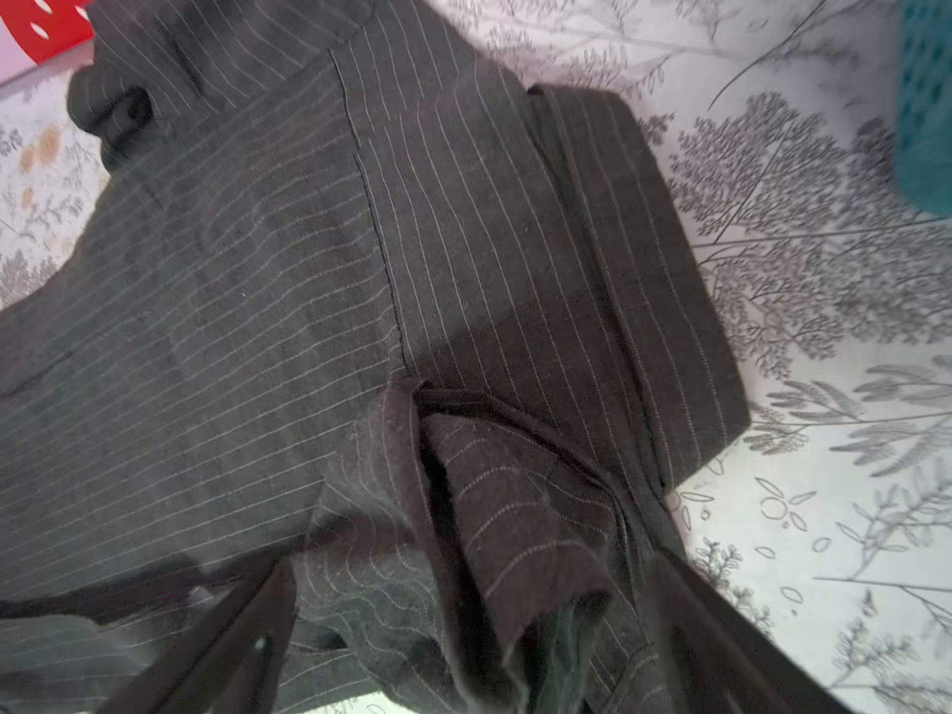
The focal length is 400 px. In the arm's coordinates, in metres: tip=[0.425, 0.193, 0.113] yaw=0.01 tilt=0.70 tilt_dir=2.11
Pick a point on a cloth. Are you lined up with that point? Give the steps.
Cloth: at (365, 217)
Going straight down, the gripper lands at: (553, 490)
Gap right in the picture ≈ -0.100 m
Gap up in the picture ≈ 0.137 m
Picture right, in the arm's axes = (cos(yaw), sin(yaw)) = (cos(0.01), sin(0.01)) = (1.000, 0.010)
Picture up, in the arm's axes = (-sin(yaw), cos(yaw)) = (-0.010, 1.000)
Move = gap right × picture right + gap up × picture up = -0.100 × (1.000, 0.010) + 0.137 × (-0.010, 1.000) = (-0.101, 0.136) m
Target = tip + move = (0.425, 0.193) + (-0.101, 0.136) = (0.324, 0.329) m
Length of the move = √((-0.101)² + 0.136²) = 0.169 m
Lined up (within 0.02 m)? 0.169 ≥ 0.02, so no
